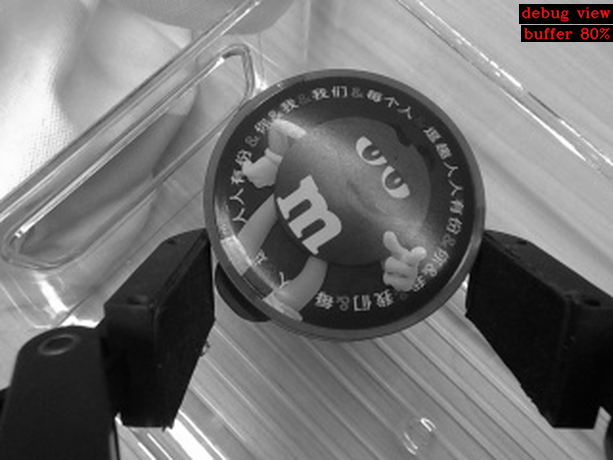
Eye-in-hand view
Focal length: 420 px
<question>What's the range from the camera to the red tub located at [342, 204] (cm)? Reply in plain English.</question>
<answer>I'd say 8 cm.</answer>
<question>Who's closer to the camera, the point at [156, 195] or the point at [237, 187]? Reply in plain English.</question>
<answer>The point at [237, 187], it seems.</answer>
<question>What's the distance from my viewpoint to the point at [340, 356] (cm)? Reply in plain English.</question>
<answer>The camera is 16 cm from the point at [340, 356].</answer>
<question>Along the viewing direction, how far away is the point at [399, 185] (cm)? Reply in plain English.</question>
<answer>The depth is 8 cm.</answer>
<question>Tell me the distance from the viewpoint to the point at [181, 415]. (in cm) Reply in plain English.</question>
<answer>About 16 cm.</answer>
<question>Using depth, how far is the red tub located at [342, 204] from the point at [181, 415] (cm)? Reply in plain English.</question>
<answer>Somewhere around 12 cm.</answer>
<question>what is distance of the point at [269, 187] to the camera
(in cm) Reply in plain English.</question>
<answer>I'd estimate 8 cm.</answer>
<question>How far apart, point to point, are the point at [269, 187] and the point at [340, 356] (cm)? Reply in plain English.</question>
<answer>I'd say 10 cm.</answer>
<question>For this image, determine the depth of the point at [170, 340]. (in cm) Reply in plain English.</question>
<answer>7 cm from the camera.</answer>
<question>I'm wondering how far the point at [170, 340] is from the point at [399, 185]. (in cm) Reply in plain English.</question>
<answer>That's roughly 5 cm.</answer>
